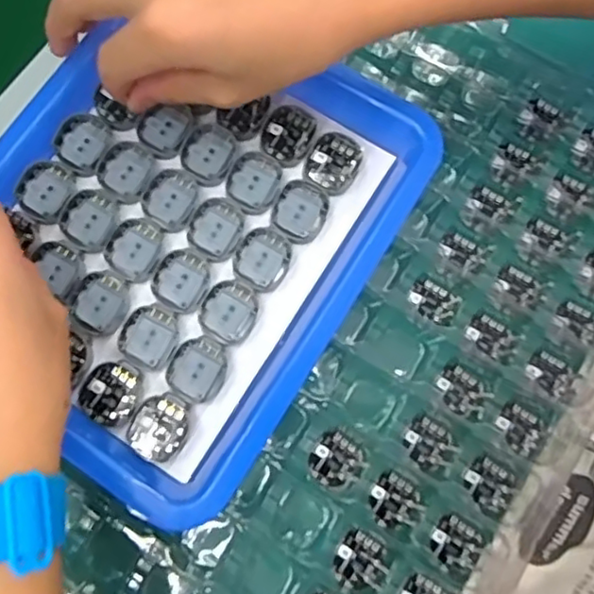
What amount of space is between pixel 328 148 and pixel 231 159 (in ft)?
0.152

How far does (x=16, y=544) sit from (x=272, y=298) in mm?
157

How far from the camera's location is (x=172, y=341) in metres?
0.276

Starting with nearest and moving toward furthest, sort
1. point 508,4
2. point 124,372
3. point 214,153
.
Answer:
point 508,4
point 124,372
point 214,153

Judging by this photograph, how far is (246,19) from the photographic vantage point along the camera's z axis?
0.218m

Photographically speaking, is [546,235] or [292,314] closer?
[292,314]

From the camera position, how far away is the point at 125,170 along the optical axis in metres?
0.287

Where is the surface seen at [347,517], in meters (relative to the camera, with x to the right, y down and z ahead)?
(0.021, 0.101, 0.303)

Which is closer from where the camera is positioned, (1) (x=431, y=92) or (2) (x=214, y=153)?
(2) (x=214, y=153)

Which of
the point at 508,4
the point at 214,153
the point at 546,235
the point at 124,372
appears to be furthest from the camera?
the point at 546,235

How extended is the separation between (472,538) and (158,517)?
0.148 meters

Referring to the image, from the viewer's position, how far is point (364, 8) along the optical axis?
226 mm

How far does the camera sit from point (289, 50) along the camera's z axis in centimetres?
22.8

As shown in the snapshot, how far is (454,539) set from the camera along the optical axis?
309mm

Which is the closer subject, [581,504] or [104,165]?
[104,165]

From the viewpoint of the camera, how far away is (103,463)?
0.816ft

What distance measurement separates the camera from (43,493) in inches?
6.74

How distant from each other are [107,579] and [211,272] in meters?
0.147

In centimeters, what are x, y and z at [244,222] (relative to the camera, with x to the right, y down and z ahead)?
(-2.5, -3.5, 29.2)

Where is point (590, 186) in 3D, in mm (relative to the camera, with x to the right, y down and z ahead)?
(150, -58, 347)

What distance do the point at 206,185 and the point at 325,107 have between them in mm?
72

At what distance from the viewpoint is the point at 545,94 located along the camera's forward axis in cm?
35.4

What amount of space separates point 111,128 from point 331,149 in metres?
0.106
